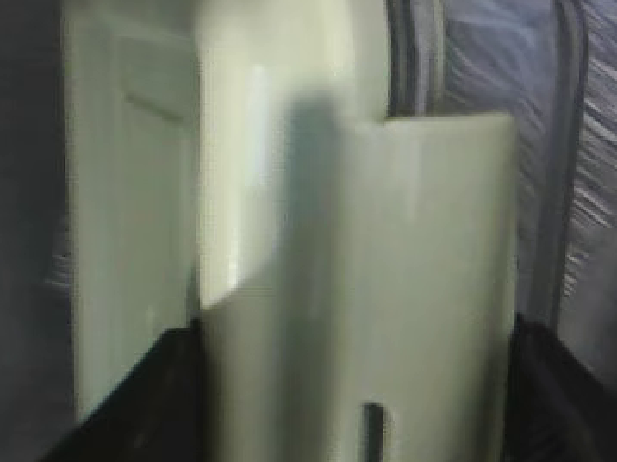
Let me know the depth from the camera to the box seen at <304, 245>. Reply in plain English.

9.8 cm, roughly.

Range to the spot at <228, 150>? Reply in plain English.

The spot at <228, 150> sits about 10.0 cm away.

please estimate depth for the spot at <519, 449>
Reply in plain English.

It's 10.1 cm away.

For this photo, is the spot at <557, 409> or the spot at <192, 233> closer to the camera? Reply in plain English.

It's the spot at <557, 409>.

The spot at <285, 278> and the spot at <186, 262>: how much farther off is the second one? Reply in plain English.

It's 2.2 cm deeper.

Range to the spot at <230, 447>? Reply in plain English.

It's roughly 10.9 cm from the lens.

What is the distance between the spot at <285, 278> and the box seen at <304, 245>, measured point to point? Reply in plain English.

Best guess: 0.5 cm.

